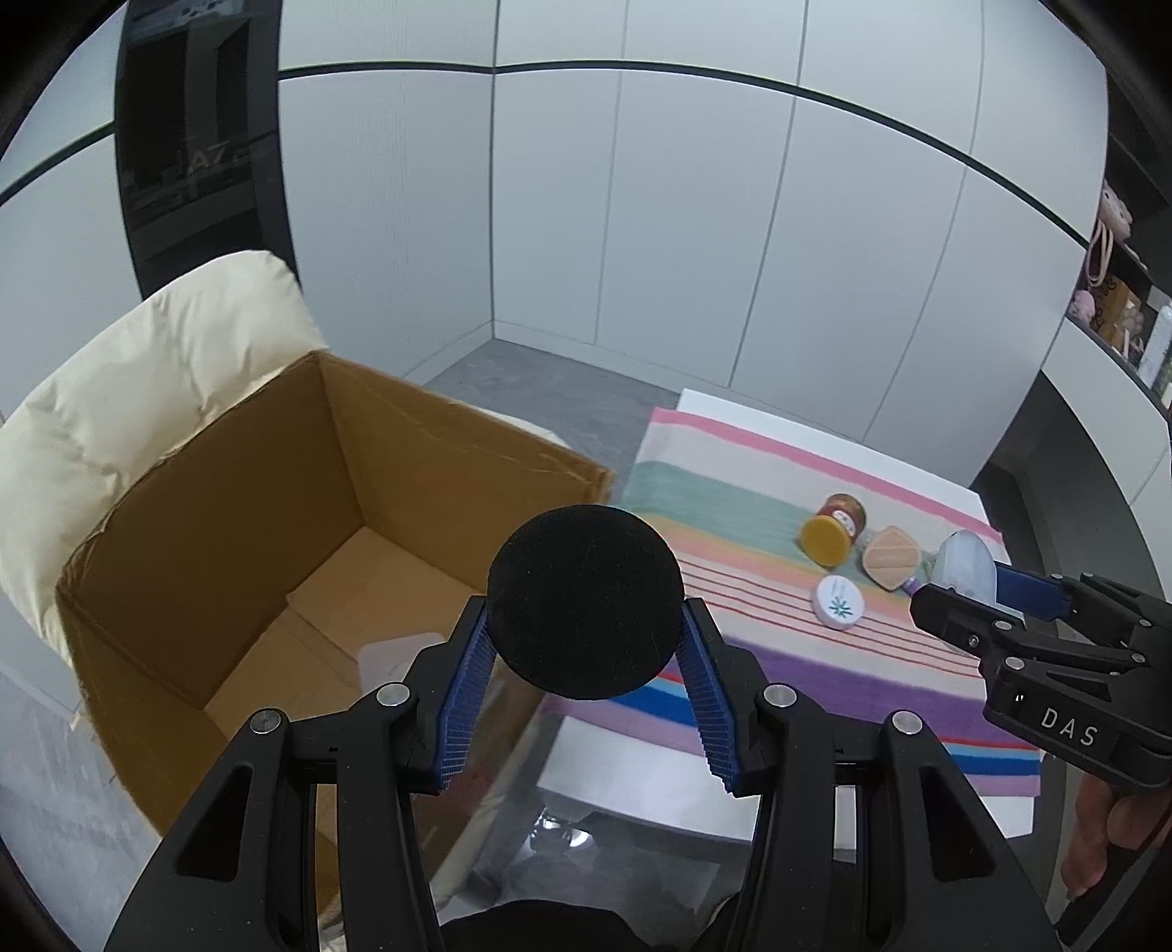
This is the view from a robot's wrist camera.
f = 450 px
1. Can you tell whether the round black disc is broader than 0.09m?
no
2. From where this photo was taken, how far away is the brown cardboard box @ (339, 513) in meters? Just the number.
0.417
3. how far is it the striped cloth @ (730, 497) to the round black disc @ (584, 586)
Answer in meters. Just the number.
0.411
